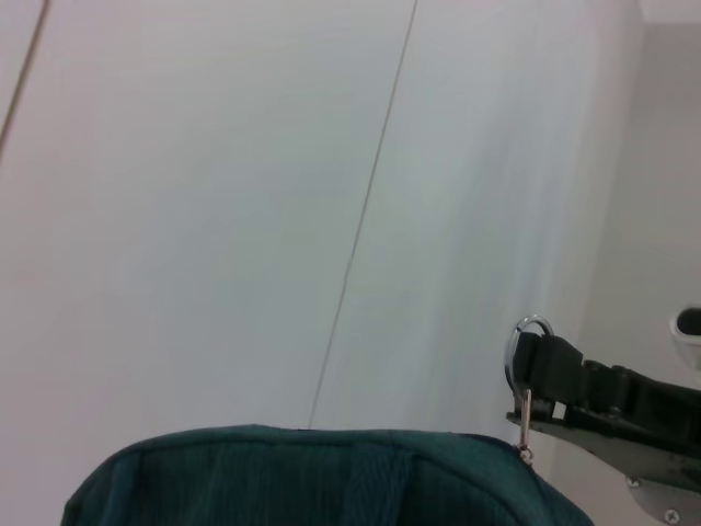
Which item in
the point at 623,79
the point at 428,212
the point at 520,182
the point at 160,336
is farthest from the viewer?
the point at 623,79

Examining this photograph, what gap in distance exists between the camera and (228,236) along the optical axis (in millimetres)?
506

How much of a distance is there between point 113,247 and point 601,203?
114.7 centimetres

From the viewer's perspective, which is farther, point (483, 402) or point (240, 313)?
point (483, 402)

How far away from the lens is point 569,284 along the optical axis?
1.274 meters

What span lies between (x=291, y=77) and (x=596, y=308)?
1076mm

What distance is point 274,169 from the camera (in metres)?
0.535

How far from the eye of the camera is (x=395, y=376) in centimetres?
77.6

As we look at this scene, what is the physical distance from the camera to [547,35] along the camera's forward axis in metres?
0.954

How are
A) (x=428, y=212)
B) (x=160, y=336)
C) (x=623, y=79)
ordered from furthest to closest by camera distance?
(x=623, y=79) > (x=428, y=212) > (x=160, y=336)

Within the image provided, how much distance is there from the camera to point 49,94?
1.220 feet

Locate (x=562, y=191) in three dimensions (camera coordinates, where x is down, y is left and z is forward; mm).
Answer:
(-127, -372, 1140)

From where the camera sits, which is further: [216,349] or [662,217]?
[662,217]

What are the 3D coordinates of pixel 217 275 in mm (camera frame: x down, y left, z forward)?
(7, 95, 504)

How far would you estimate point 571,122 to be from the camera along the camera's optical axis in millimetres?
1106

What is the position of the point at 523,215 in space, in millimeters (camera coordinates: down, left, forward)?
(-76, -271, 1011)

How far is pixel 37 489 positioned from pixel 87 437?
40 mm

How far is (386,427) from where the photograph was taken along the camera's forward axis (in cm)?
79.8

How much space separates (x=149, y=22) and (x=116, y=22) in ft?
0.078

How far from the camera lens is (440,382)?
2.889ft

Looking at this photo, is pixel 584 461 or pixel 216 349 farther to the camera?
pixel 584 461

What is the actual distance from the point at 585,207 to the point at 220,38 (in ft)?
3.183

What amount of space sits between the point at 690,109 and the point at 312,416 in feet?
3.823
